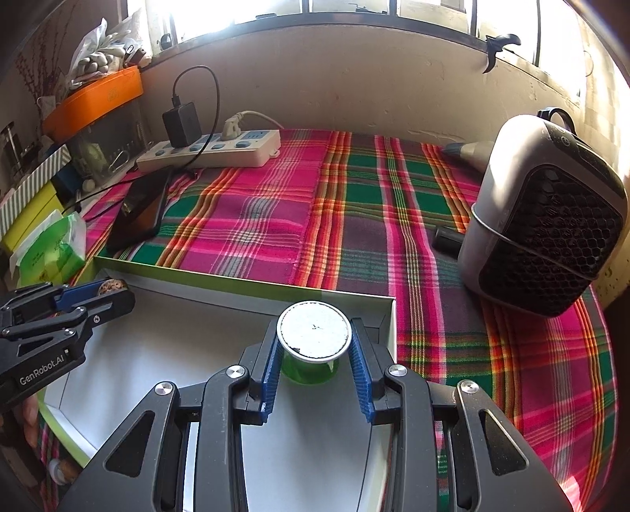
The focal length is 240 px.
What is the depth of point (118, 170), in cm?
35.4
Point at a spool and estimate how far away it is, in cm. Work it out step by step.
Pixel: (314, 331)
Endpoints: (283, 346), (351, 337)
Apparent span = √((351 - 283)² + (346 - 337)²) = 69 px
Actual span ≈ 3.0 cm
Distance from the camera = focal length × actual span / apparent span = 240 × 3.0 / 69 = 10.4 cm
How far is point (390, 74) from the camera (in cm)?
28.2
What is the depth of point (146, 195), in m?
0.244
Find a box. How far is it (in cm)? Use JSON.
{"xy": [315, 455], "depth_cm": 9.5}
